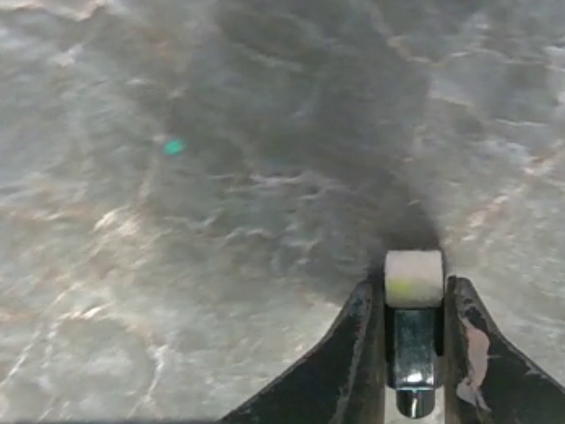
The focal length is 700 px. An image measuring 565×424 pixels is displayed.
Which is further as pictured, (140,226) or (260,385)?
(260,385)

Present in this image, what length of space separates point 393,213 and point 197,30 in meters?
0.052

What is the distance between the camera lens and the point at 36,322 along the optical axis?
14.4cm

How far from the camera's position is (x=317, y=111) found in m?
0.129

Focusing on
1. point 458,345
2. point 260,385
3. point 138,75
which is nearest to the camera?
point 458,345

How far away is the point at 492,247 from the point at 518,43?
4.6cm

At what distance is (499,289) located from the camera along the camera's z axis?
0.155 meters

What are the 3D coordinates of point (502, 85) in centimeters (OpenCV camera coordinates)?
(4.2, -2.5, 13.0)

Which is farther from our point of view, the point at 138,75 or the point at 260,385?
the point at 260,385

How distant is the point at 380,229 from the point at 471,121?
1.13 inches

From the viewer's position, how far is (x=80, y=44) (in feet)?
0.392

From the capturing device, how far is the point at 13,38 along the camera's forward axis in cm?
11.8

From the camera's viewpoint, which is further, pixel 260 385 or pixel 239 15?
pixel 260 385

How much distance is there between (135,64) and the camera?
0.122 meters

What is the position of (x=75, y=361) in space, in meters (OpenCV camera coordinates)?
(-0.040, 0.029, 0.149)

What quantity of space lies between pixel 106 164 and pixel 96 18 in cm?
2.5

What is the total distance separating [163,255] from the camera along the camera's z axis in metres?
0.140

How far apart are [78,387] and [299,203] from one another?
0.194 ft

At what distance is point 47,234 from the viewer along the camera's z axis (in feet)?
0.443

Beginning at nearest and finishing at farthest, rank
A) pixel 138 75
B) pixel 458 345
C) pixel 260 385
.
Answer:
pixel 458 345 < pixel 138 75 < pixel 260 385

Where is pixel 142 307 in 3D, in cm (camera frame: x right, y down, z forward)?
(-2.6, 1.9, 14.5)

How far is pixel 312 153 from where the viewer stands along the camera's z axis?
0.436ft

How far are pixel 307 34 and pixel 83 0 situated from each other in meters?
0.035
